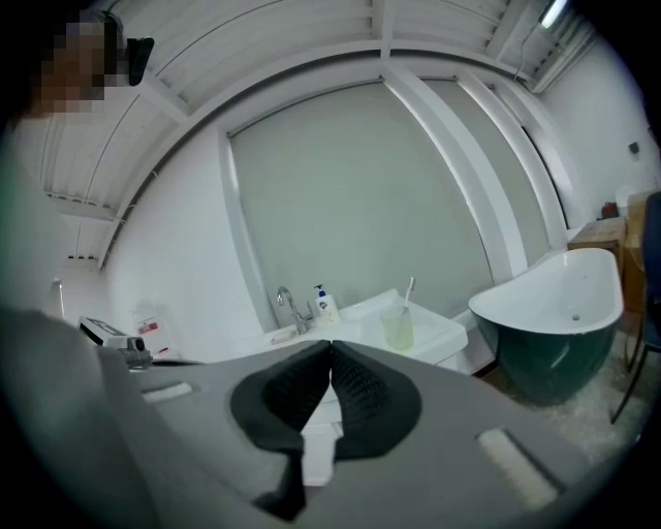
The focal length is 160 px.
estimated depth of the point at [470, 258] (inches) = 33
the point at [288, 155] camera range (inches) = 39
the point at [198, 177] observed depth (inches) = 35
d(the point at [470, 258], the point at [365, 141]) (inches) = 43
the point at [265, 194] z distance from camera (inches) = 39
